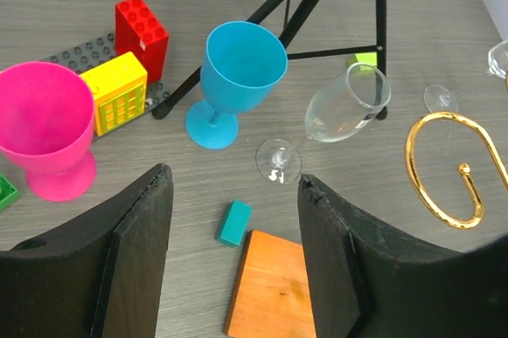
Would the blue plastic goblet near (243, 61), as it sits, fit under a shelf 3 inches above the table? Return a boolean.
False
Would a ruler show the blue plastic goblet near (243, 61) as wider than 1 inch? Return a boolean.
True
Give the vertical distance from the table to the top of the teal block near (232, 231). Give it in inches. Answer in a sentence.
The top of the teal block near (232, 231) is 1.0 inches above the table.
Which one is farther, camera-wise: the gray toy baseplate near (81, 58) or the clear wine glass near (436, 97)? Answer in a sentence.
Seen from the camera, of the gray toy baseplate near (81, 58) and the clear wine glass near (436, 97) the further one is the clear wine glass.
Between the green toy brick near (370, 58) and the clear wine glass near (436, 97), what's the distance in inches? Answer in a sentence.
The clear wine glass near (436, 97) lies at a distance from the green toy brick near (370, 58) of about 6.1 inches.
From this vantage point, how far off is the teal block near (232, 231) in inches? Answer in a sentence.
The teal block near (232, 231) appears at a camera distance of 17.6 inches.
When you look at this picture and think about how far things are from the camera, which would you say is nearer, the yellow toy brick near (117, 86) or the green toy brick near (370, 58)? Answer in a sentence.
Measured from the camera, the closer of the yellow toy brick near (117, 86) and the green toy brick near (370, 58) is the yellow toy brick.
